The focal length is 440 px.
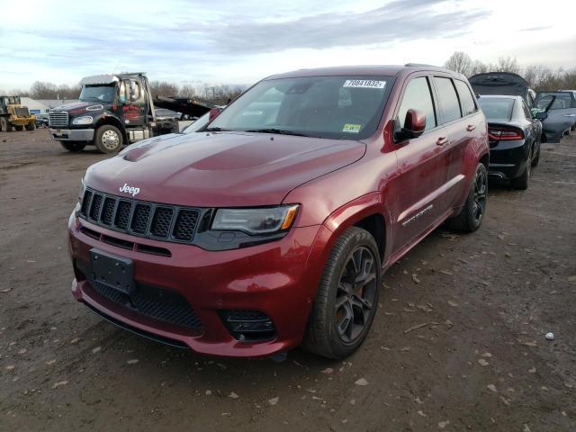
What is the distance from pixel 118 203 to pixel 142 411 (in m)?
1.12

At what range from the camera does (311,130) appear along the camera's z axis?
3.25 m

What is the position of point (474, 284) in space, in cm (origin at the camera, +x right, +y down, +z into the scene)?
(160, 59, 381)

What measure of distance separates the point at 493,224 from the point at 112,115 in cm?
1248

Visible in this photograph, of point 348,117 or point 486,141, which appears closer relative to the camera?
point 348,117

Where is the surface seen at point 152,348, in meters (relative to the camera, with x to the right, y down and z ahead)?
(-0.88, 0.86, 2.89)

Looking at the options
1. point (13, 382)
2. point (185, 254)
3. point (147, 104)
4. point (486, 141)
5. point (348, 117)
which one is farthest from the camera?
point (147, 104)

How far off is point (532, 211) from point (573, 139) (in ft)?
42.7

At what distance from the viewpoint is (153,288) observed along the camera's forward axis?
2277 mm

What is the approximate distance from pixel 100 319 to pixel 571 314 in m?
3.47

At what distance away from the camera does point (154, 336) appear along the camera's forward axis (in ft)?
7.70

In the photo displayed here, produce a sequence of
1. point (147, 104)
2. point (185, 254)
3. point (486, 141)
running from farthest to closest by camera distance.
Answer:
point (147, 104) → point (486, 141) → point (185, 254)

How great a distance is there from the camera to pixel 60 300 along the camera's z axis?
3584 mm

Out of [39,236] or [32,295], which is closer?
[32,295]

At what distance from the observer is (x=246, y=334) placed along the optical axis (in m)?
2.29

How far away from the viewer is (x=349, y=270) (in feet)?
8.79

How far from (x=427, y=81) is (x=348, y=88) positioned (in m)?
0.90

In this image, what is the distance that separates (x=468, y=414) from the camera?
228 cm

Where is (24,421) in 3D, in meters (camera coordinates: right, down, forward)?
(-1.35, 1.05, 2.27)

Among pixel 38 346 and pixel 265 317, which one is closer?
pixel 265 317

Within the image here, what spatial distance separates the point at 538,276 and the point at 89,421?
369 centimetres

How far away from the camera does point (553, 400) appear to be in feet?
7.79

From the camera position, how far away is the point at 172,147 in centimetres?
301
